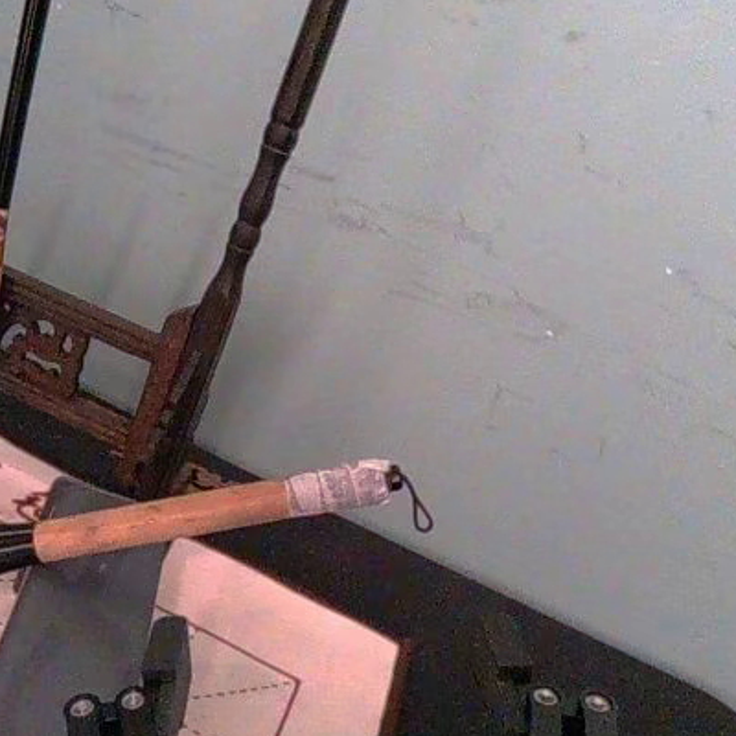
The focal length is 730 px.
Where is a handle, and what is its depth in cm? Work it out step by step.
Location: (348, 486)
Opposite edges: (33, 541), (388, 479)
Span in the image = √((388 − 33)² + (541 − 479)²) = 360 px
Physical span ≈ 11.2 cm
Distance = focal length × physical span ÷ span in the image = 730 × 11.2 ÷ 360 = 22.7 cm
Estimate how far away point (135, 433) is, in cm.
32.2
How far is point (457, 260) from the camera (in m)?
0.39
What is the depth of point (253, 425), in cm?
45.3
